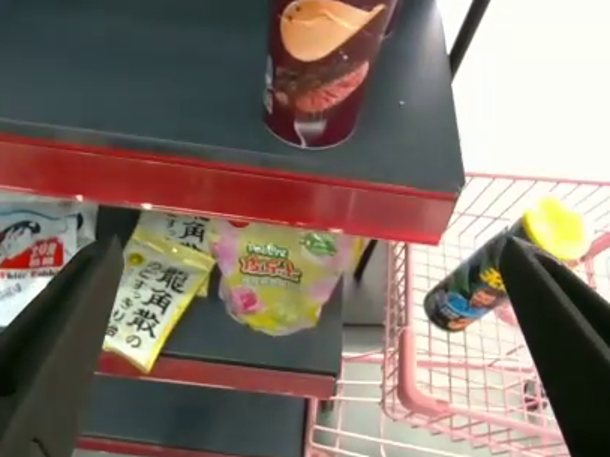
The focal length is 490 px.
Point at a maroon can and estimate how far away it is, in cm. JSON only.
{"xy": [324, 30], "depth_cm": 24.7}
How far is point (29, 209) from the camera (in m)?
0.71
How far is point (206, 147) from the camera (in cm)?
31.4
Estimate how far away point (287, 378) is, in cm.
68.6
